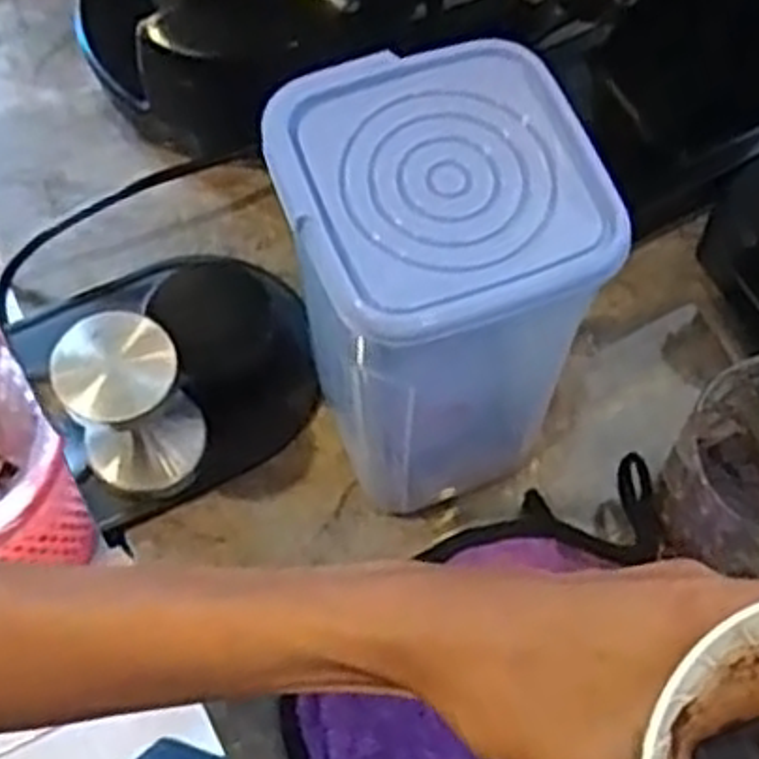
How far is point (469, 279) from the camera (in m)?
0.406
